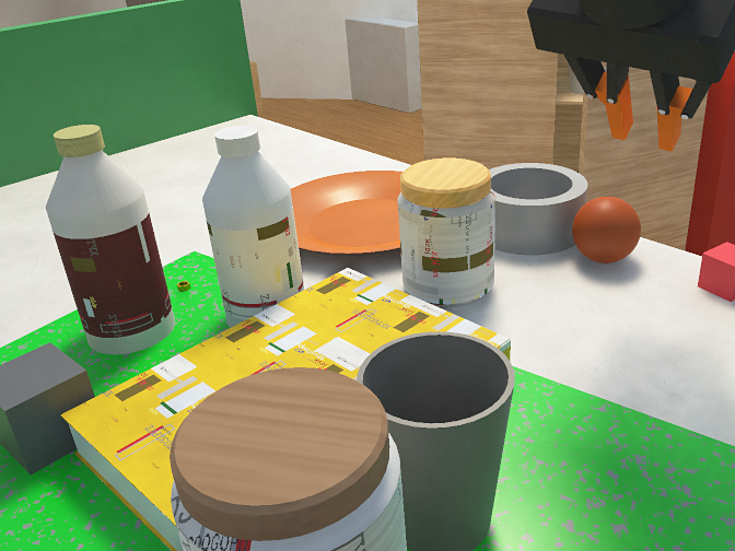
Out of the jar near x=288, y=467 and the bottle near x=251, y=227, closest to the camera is the jar.
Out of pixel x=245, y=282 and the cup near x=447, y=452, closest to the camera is the cup near x=447, y=452.
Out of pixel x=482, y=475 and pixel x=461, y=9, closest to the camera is pixel x=482, y=475.
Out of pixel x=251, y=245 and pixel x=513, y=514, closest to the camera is pixel x=513, y=514.
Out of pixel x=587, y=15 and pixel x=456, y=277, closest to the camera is pixel x=587, y=15.
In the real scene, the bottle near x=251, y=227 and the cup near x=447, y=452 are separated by 25.7 centimeters, point to point.
